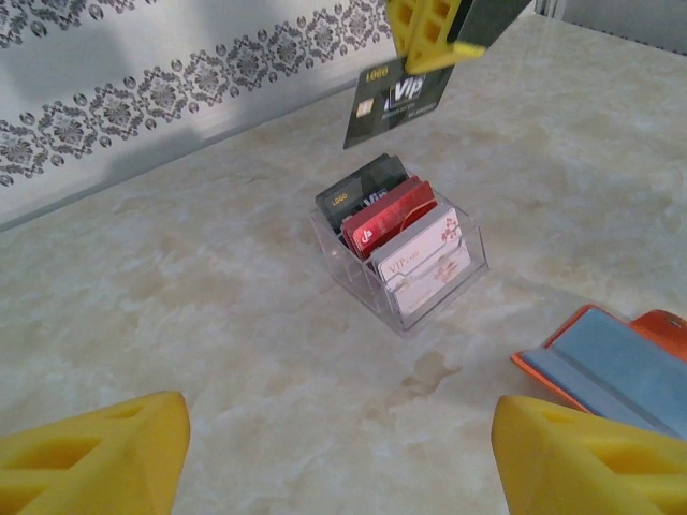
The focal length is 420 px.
Compute the depth of pixel column 129, row 391 in camera coordinates. -> 34 cm
Which object, pixel column 565, row 85 or the black card at pixel column 395, row 99, has more distance to the camera? -> pixel column 565, row 85
i need the depth for pixel column 376, row 274 -> 33 cm
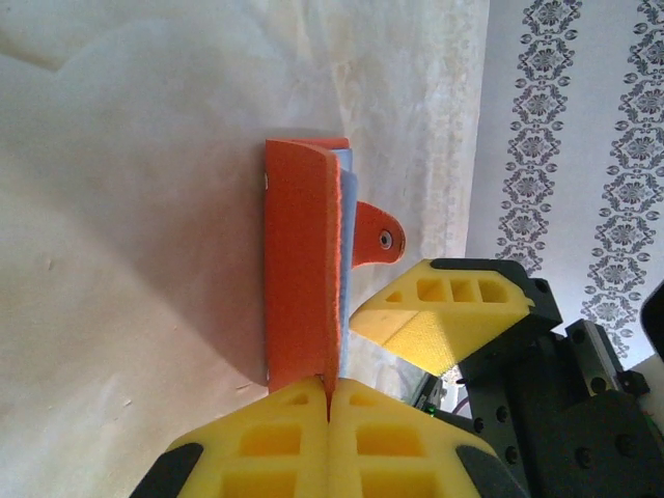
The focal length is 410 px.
Compute the depth of pixel column 587, row 389 in camera coordinates. -> 15 cm
Which object, pixel column 604, row 427 or pixel column 469, row 102, has more distance to the camera? -> pixel column 469, row 102
i need the depth for the opened card holder at pixel column 301, row 270 -> 12 cm
